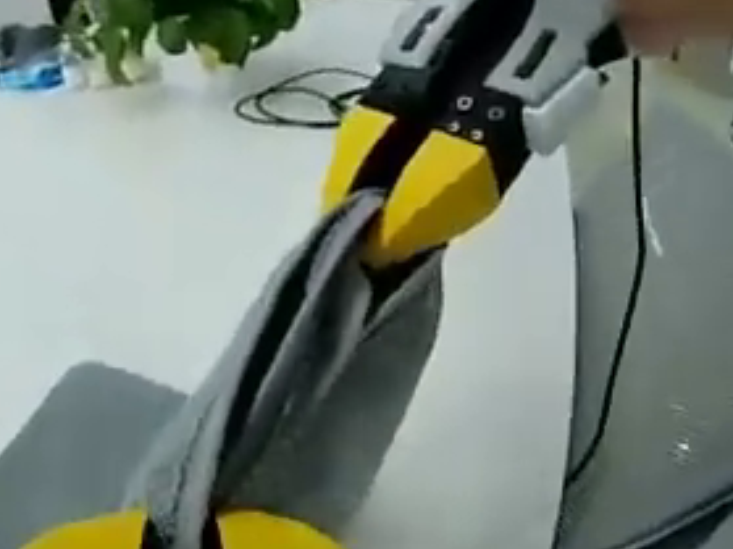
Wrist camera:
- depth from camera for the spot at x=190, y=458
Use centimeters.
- 10.7 centimeters
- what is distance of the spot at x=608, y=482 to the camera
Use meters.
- 0.310 meters
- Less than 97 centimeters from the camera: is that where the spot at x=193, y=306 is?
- Yep
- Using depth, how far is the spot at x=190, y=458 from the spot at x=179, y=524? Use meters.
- 0.015 meters
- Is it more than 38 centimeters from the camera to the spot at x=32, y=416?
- Nope
